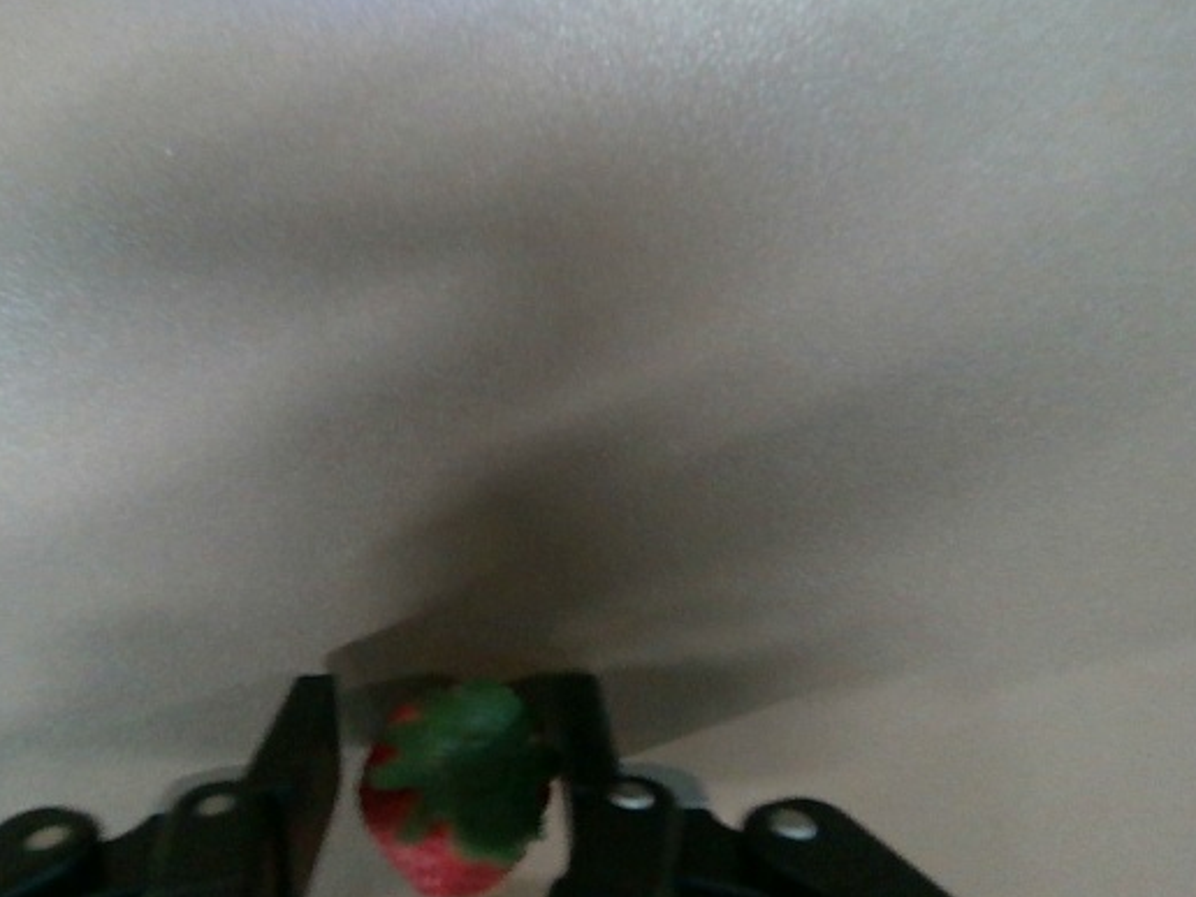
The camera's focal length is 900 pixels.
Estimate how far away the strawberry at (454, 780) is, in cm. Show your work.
Real size ≈ 2.9 cm
Opposite edges: (413, 703), (504, 875)
Apparent size = sqrt((504 - 413)^2 + (875 - 703)^2) = 195 px
Distance = focal length * real size / apparent size = 900 * 2.9 / 195 = 13.4 cm
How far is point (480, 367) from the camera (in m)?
0.138
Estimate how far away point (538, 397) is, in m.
0.139
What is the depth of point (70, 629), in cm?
15.7
